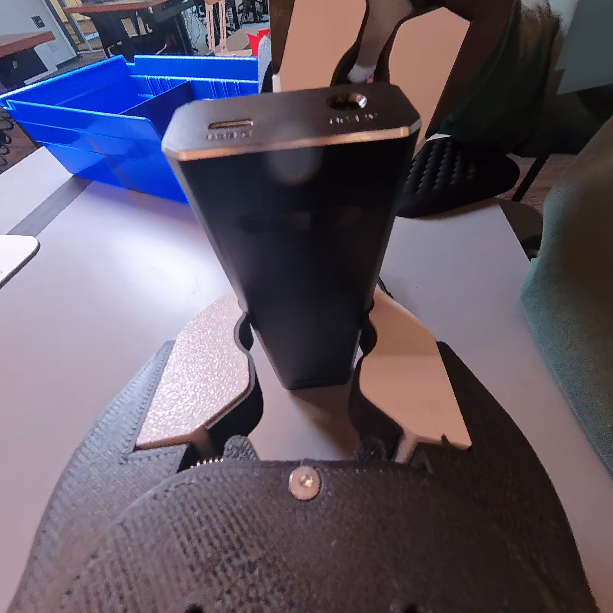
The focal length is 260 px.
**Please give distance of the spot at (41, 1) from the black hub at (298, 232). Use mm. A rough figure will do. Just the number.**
7052

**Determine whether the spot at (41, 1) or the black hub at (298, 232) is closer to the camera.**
black hub at (298, 232)

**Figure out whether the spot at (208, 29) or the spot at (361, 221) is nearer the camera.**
spot at (361, 221)

